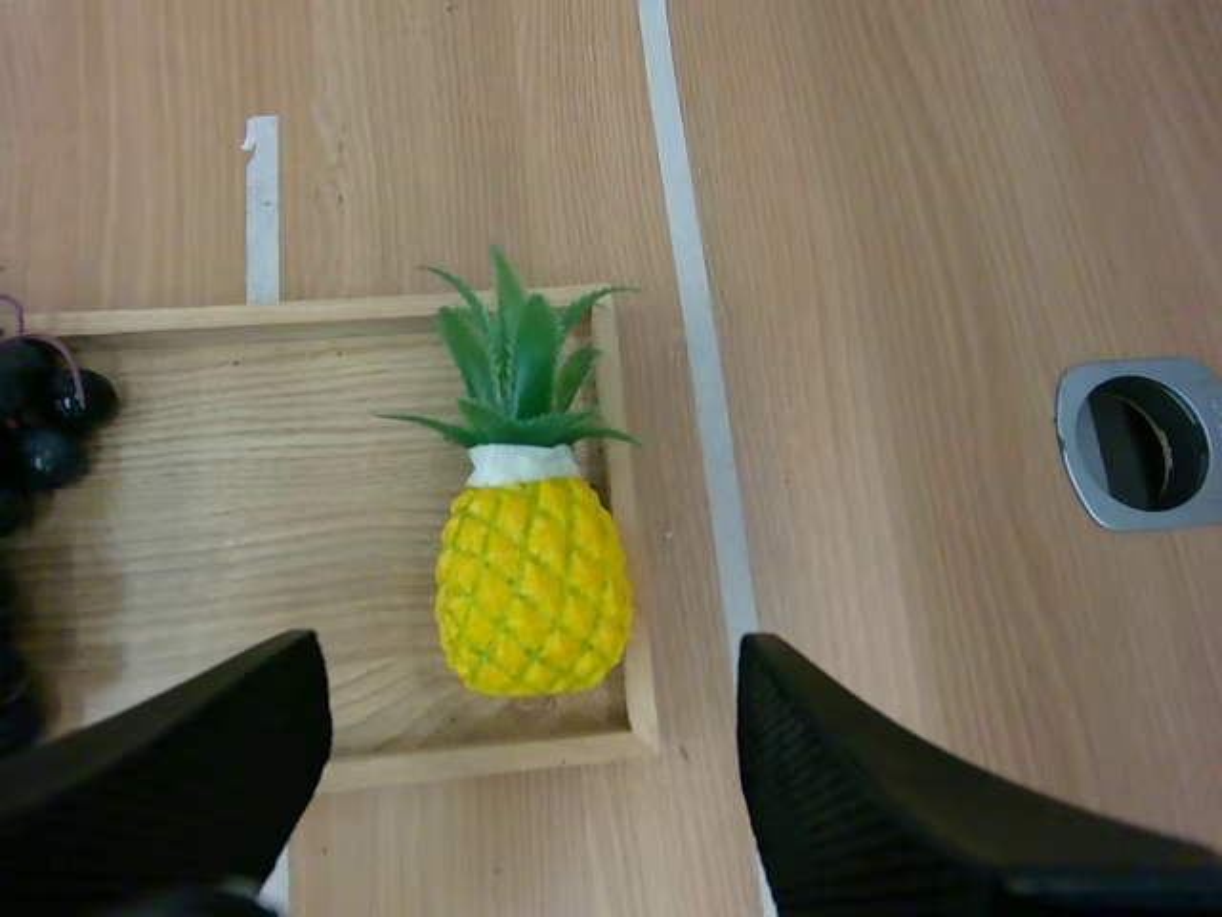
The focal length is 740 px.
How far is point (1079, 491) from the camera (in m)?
0.28
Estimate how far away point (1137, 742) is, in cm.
26.7
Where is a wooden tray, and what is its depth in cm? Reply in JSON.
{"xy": [249, 507], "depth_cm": 25.3}
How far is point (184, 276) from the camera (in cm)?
27.7
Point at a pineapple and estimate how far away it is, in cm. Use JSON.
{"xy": [531, 572], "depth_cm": 19.8}
